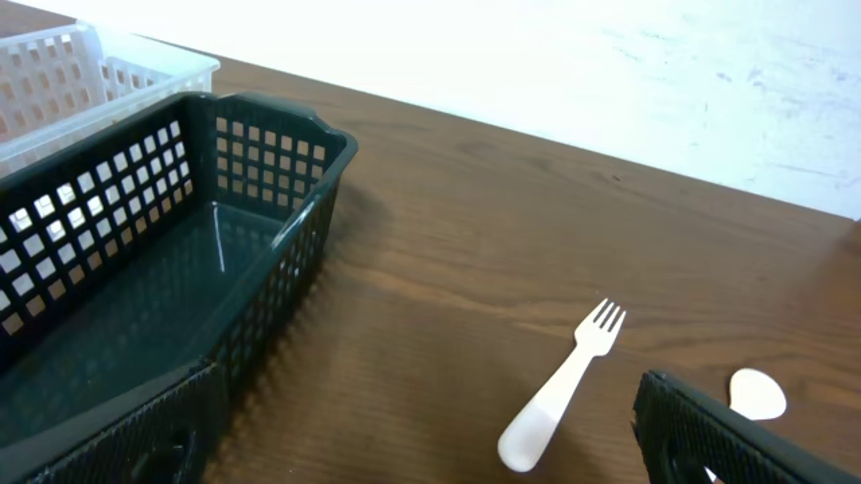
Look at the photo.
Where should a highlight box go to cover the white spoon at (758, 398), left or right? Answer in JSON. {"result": "right"}
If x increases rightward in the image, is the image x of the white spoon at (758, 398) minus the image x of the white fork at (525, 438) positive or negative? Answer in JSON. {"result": "positive"}
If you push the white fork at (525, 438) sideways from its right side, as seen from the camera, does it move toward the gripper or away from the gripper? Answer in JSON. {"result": "toward the gripper"}
